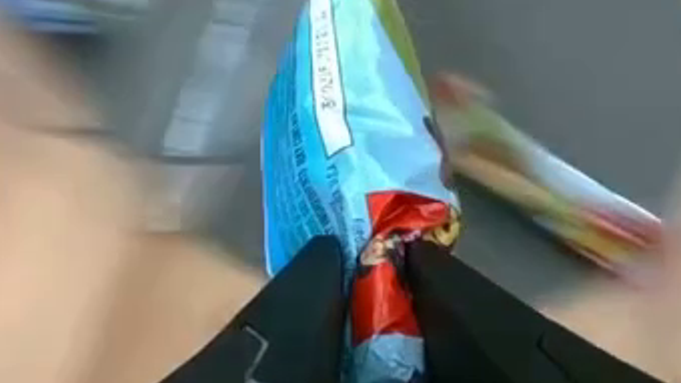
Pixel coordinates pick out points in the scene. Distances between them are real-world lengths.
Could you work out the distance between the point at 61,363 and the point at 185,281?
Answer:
approx 5.5 cm
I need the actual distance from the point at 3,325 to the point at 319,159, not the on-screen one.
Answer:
~19.2 cm
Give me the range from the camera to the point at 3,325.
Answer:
Around 24.3 cm.
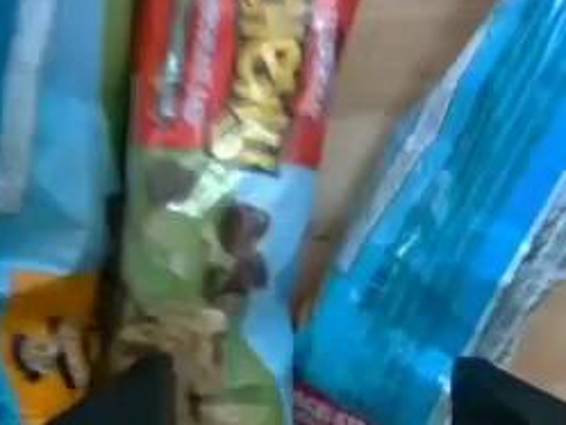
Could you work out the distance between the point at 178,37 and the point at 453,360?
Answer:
approx 6.4 cm
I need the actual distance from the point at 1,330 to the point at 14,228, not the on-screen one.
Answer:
~1.5 cm
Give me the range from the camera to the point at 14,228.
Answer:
Around 10.2 cm.
